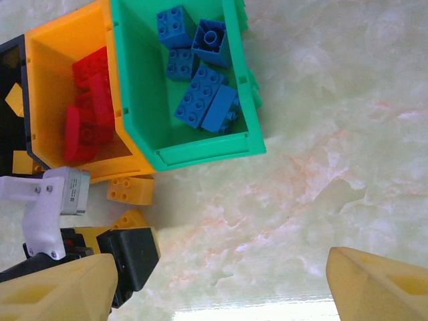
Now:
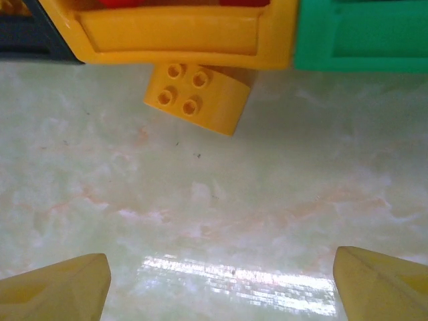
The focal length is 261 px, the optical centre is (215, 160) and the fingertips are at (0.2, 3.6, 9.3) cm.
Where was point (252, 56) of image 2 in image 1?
[139, 171]
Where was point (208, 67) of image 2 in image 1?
[128, 176]
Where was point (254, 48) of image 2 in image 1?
[138, 168]
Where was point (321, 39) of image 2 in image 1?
[159, 162]
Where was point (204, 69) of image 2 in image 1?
[127, 178]
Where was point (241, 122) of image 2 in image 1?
[154, 196]
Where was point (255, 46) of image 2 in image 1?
[138, 168]
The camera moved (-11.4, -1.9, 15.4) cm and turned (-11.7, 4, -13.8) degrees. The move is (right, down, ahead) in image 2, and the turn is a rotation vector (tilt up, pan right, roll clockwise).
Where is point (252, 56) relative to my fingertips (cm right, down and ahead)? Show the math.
Same point in image 1: (139, 171)
Lens distortion: small
With the camera's turn undone = (139, 171) rotated by (11.7, -4, 13.8) degrees = (123, 96)
Disparity in x = 123 - 252 = -129 px
Pixels from centre = 123 - 215 = -92 px
Depth = (focal length × move right - pixels from centre × move ahead) / disparity = (261 × (-11.4) - (-92) × 15.4) / (-129) = (-2975.4 - (-1416.8)) / (-129) = -1558.6 / (-129) = 12.1 cm
Right of the camera = (x - centre x) × depth / focal length = (252 - 215) × 12.1 / 261 = 1.7 cm
Down from the camera = (y - centre y) × depth / focal length = (56 - 160) × 12.1 / 261 = -4.8 cm
Offset = (right, down, depth) - fingertips = (1.7, -4.8, 12.1) - (0.2, 3.6, 9.3) = (1.5, -8.4, 2.8) cm
Would closing now pinch that exact spot? no
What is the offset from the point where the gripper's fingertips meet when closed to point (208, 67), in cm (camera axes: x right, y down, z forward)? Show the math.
Same point in image 1: (128, 176)
Lens distortion: small
With the camera's turn undone = (128, 176) rotated by (11.7, -4, 13.8) degrees = (111, 98)
Disparity in x = 111 - 208 = -97 px
Pixels from centre = 111 - 215 = -104 px
Depth = (focal length × move right - pixels from centre × move ahead) / disparity = (261 × (-11.4) - (-104) × 15.4) / (-97) = (-2975.4 - (-1601.6)) / (-97) = -1373.8 / (-97) = 14.2 cm
Right of the camera = (x - centre x) × depth / focal length = (208 - 215) × 14.2 / 261 = -0.4 cm
Down from the camera = (y - centre y) × depth / focal length = (67 - 160) × 14.2 / 261 = -5.1 cm
Offset = (right, down, depth) - fingertips = (-0.4, -5.1, 14.2) - (0.2, 3.6, 9.3) = (-0.6, -8.7, 4.9) cm
Would closing now pinch that exact spot? no
